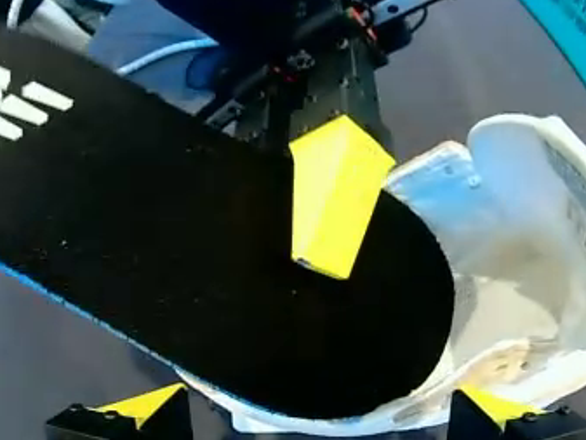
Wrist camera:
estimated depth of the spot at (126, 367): 21.2 centimetres
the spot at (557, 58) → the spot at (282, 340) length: 46.0 centimetres
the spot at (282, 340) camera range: 9.1 centimetres
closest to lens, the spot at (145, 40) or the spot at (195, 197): the spot at (195, 197)
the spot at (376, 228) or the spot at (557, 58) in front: the spot at (376, 228)
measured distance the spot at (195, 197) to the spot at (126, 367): 18.6 centimetres
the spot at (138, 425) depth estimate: 7.6 centimetres
